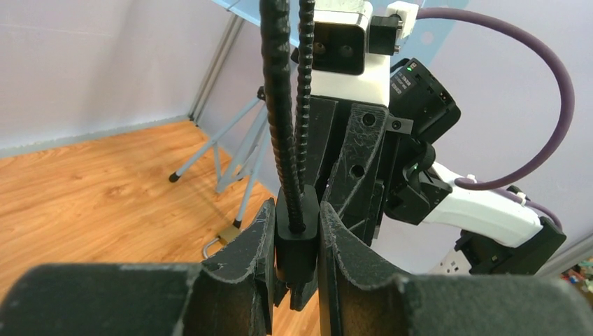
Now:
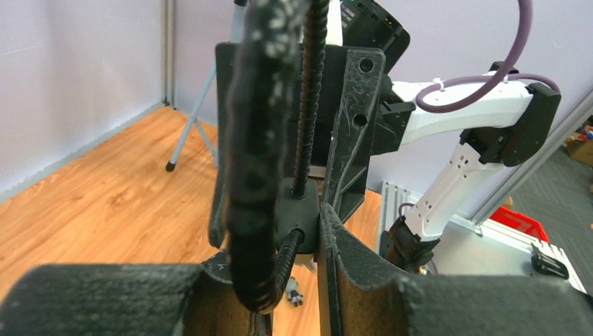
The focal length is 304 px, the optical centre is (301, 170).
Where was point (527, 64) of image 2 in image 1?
[530, 195]
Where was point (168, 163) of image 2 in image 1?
[174, 174]
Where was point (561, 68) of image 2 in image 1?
[560, 209]
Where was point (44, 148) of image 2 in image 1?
[67, 120]
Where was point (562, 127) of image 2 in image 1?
[551, 264]
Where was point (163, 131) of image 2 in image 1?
[179, 143]
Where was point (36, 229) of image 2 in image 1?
[25, 194]
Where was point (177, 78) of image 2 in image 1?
[211, 100]
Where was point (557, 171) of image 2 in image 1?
hidden
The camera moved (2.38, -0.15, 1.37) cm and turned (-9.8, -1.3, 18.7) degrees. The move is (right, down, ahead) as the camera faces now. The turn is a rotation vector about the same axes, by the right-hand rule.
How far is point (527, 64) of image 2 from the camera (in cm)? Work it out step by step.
Same point in image 1: (530, 195)
Lens distortion: small
With the camera's turn undone = (530, 195) rotated by (9.8, 1.3, -18.7) degrees = (533, 65)
Shift in x = 533 − 527 = 6 px, too small to triangulate
Depth by eye ≈ 65.5 cm
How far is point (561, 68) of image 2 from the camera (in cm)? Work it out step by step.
Same point in image 1: (560, 209)
Lens distortion: small
With the camera's turn undone = (560, 209) rotated by (9.8, 1.3, -18.7) degrees = (567, 69)
Shift in x = 567 − 561 = 6 px, too small to triangulate
Depth by eye ≈ 64.3 cm
